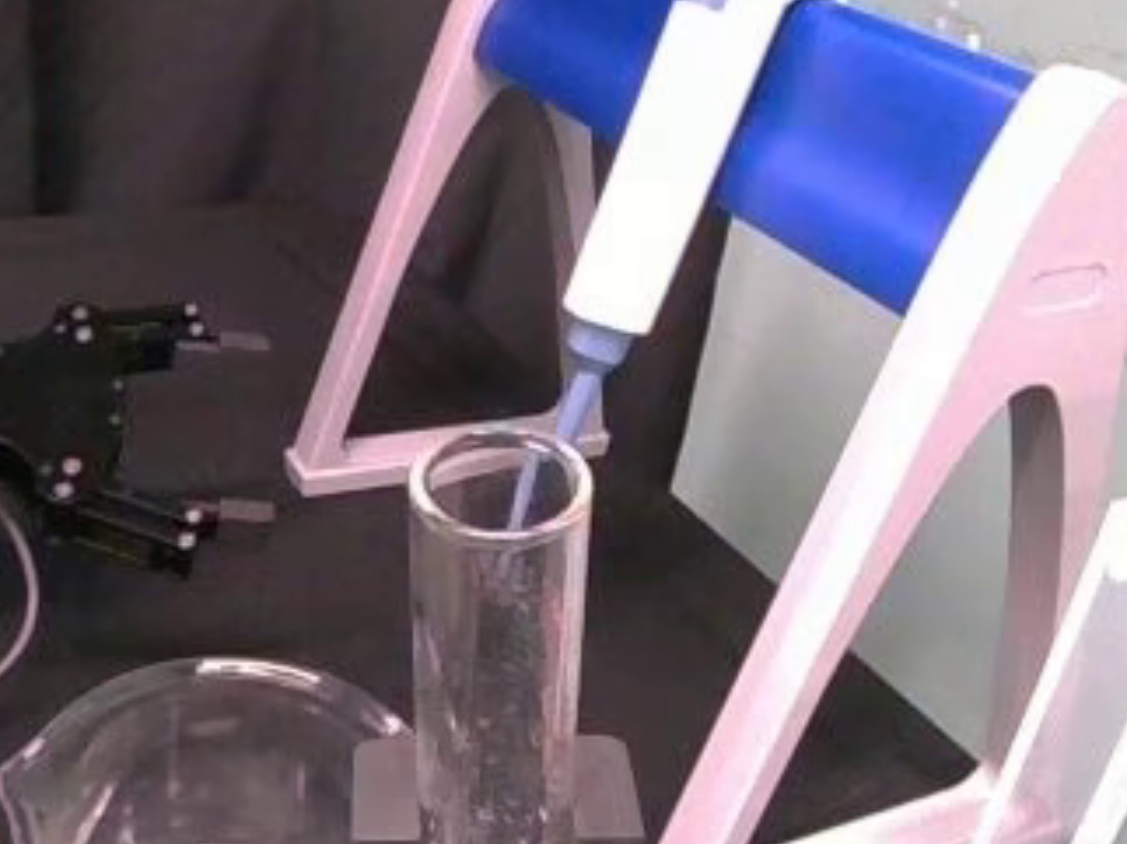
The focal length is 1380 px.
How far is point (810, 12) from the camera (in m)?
0.408
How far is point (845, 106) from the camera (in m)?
0.391
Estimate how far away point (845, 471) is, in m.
0.368
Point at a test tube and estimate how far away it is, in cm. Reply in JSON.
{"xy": [495, 576], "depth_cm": 12.3}
